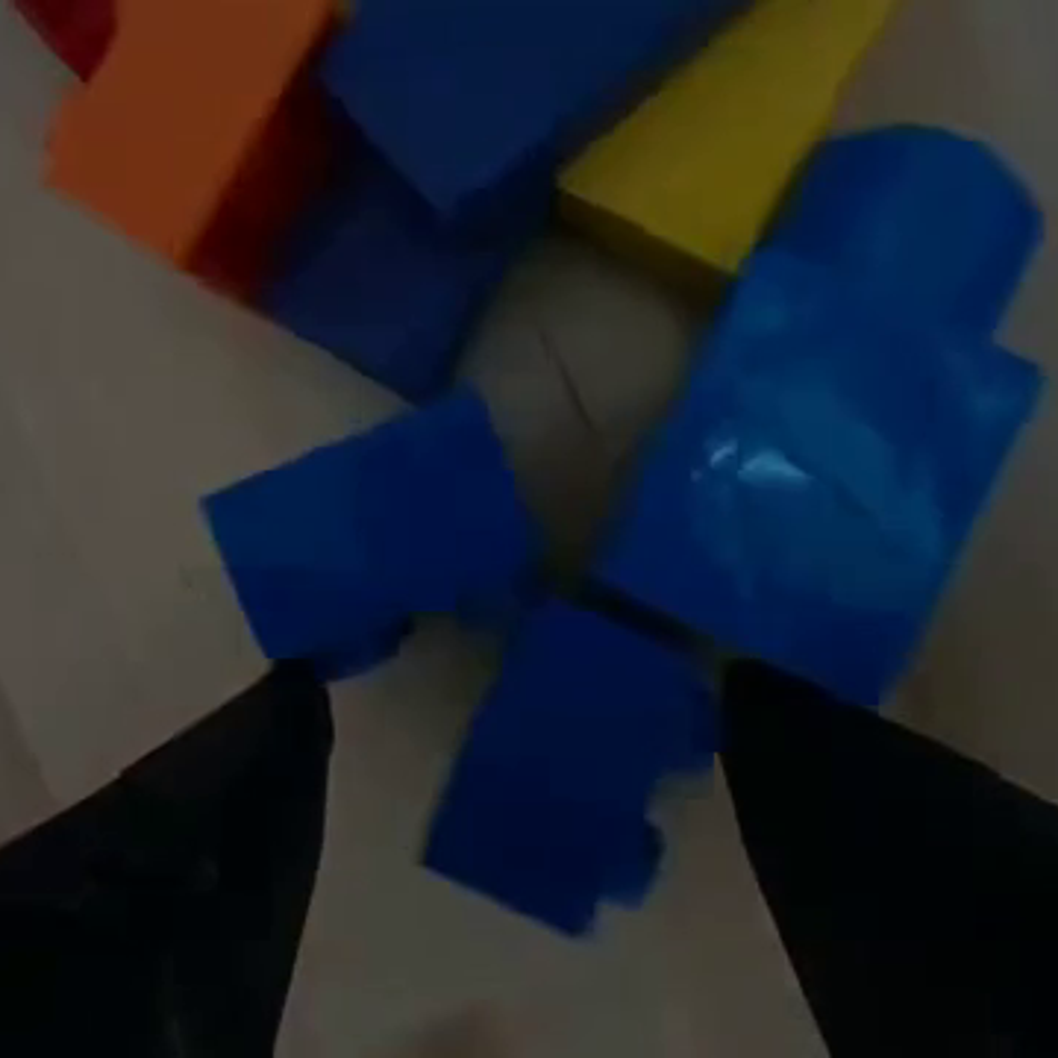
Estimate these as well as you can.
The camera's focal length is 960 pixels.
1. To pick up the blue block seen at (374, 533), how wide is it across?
approximately 0.8 in
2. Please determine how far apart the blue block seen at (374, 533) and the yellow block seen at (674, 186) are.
approximately 2.1 in
